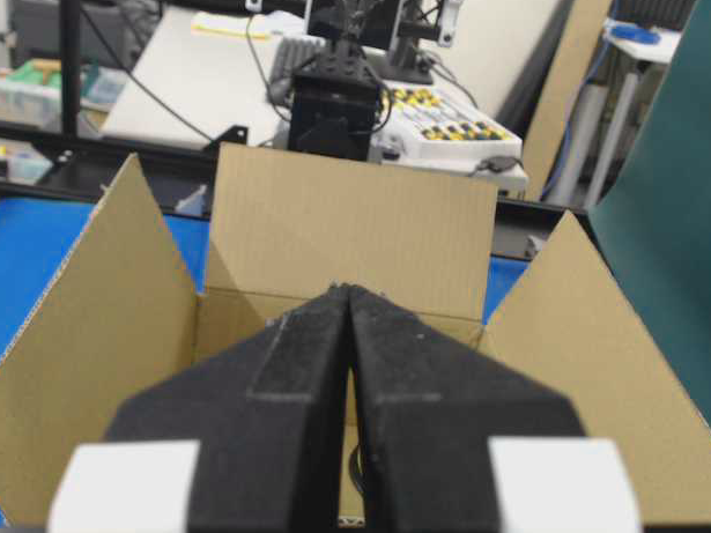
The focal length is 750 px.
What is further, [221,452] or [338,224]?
[338,224]

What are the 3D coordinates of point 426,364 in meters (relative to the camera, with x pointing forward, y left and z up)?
(0.108, -0.010, -0.014)

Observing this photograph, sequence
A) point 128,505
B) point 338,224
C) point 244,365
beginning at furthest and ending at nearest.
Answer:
1. point 338,224
2. point 244,365
3. point 128,505

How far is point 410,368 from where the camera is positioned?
106mm

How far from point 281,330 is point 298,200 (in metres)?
0.307

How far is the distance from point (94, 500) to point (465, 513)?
39 mm

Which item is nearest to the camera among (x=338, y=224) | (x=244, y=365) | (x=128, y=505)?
(x=128, y=505)

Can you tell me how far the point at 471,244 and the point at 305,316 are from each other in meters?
0.313

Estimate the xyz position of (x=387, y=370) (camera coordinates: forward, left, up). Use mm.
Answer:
(103, -4, -14)

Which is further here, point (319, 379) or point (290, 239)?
point (290, 239)

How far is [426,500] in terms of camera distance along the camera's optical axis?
0.077 metres

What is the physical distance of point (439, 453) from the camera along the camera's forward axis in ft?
0.271

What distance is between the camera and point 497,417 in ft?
0.293

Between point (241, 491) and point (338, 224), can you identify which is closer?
point (241, 491)

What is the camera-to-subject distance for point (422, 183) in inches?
16.61

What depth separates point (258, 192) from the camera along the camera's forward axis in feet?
1.389

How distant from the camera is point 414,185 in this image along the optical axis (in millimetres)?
422

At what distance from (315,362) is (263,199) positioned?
32.7cm

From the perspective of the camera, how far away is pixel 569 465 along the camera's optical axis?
8.0cm

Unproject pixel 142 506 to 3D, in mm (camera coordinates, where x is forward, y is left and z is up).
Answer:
(77, 22, -25)

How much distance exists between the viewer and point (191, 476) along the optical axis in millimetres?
79

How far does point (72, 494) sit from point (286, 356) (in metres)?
0.037
